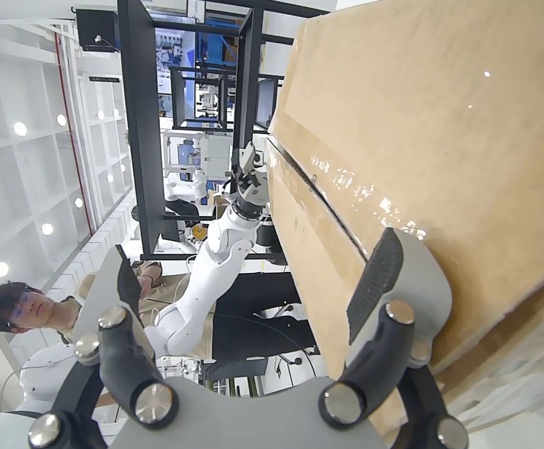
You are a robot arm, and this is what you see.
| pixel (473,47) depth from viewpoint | 7.8 cm |
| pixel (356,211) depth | 14.0 cm |
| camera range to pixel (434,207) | 9.2 cm |
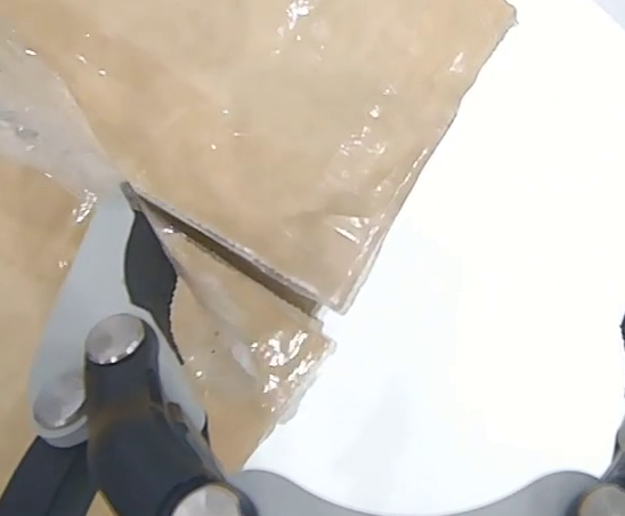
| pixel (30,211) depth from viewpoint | 15.6 cm |
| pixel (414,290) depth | 37.0 cm |
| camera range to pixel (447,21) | 16.0 cm |
